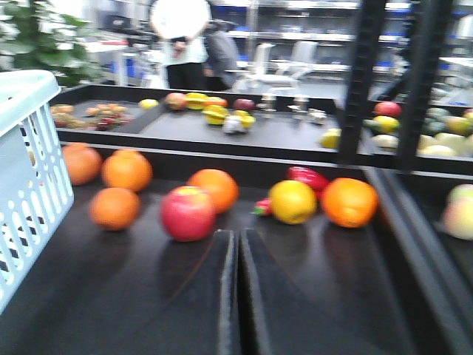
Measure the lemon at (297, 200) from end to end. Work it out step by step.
True size: about 8.6 cm
Edges: (271, 206), (315, 197)
Size in the image = sqrt((315 - 271)^2 + (206 - 197)^2) = 45 px
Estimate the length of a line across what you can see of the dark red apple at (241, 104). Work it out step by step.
True size: about 8.8 cm
Edges: (233, 103), (255, 106)
Size in the image = sqrt((255 - 233)^2 + (106 - 103)^2) = 22 px
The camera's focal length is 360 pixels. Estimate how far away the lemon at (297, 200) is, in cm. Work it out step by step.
Distance = focal length * true size / size in the image = 360 * 8.6 / 45 = 68.8 cm
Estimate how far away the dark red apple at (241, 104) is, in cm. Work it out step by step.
Distance = focal length * true size / size in the image = 360 * 8.8 / 22 = 144.0 cm
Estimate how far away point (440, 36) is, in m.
0.710
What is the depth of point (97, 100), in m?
1.702
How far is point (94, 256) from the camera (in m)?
0.592
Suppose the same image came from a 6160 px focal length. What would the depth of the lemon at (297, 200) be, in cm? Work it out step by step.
Distance = focal length * true size / size in the image = 6160 * 8.6 / 45 = 1177.2 cm
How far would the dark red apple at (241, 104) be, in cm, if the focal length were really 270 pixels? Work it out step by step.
Distance = focal length * true size / size in the image = 270 * 8.8 / 22 = 108.0 cm
